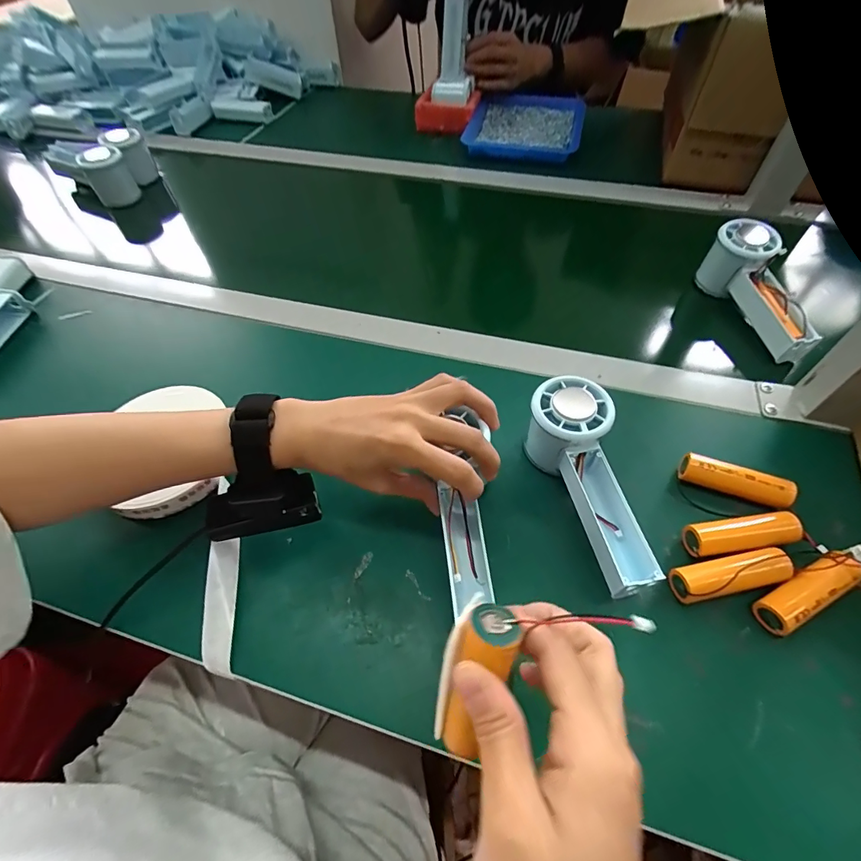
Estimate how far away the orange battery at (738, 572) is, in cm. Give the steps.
Endpoints: (670, 589), (792, 561)
Physical size ≈ 8.2 cm
Size in pixels = sqrt((792 - 670)^2 + (589 - 561)^2) = 125 px
Focal length ≈ 430 px
Depth = focal length * physical size / size in pixels = 430 * 8.2 / 125 = 28.2 cm
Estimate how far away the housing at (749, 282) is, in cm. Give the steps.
Endpoints: (715, 237), (821, 338)
Physical size ≈ 14.8 cm
Size in pixels = sqrt((821 - 715)^2 + (338 - 237)^2) = 146 px
Depth = focal length * physical size / size in pixels = 430 * 14.8 / 146 = 43.6 cm
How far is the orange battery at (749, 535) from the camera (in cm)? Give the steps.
Endpoints: (682, 543), (802, 524)
Physical size ≈ 8.5 cm
Size in pixels = sqrt((802 - 682)^2 + (543 - 524)^2) = 121 px
Depth = focal length * physical size / size in pixels = 430 * 8.5 / 121 = 30.2 cm
